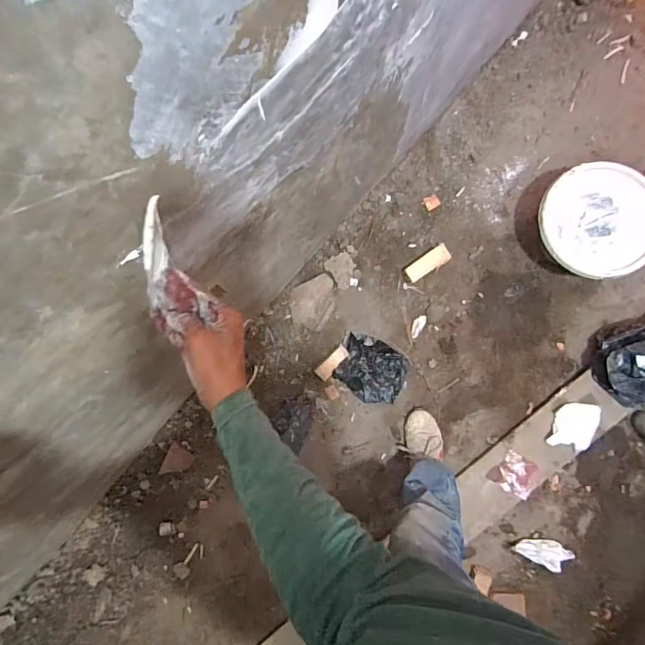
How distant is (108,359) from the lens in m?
0.624

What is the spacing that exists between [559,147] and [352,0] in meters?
1.087

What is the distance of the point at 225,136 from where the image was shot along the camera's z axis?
1.502 ft

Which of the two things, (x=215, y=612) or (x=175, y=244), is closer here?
(x=175, y=244)

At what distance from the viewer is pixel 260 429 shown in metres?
0.428

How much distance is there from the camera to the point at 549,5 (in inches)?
51.22

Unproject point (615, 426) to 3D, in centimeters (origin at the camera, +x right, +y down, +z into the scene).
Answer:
(80.9, 28.8, 120.9)

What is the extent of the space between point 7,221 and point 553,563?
4.582 feet

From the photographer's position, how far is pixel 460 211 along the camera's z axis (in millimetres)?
1310

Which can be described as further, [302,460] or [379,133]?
[302,460]

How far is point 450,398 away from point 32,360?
1.053 m

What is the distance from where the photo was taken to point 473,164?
4.319 feet

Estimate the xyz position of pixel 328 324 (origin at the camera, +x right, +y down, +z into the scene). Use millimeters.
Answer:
(16, 5, 1287)

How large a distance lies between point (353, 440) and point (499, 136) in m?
1.005

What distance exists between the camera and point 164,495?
1.262m

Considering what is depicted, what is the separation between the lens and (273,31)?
403mm

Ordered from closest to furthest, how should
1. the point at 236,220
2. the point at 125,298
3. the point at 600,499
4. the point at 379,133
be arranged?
the point at 125,298 → the point at 236,220 → the point at 379,133 → the point at 600,499

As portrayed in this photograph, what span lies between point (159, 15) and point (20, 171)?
141 millimetres

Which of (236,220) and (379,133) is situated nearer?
(236,220)

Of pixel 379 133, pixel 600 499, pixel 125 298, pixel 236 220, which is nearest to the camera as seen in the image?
pixel 125 298

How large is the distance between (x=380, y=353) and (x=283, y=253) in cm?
47.0

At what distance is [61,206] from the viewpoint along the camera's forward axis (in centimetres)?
34.6

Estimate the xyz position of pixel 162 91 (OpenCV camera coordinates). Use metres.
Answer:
(-0.127, -0.183, 0.347)
